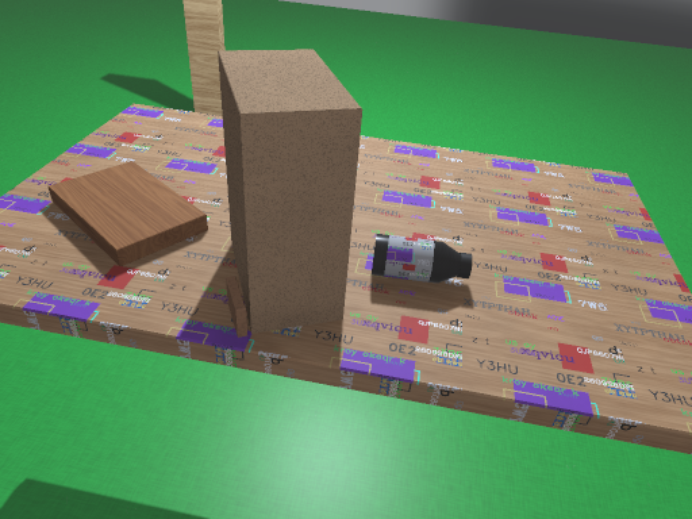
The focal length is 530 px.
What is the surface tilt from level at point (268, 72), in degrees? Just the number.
0

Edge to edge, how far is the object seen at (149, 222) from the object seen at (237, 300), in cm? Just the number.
13.3

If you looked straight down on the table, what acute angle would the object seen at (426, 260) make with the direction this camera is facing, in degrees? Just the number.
86

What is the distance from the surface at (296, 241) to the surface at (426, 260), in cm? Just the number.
17.7

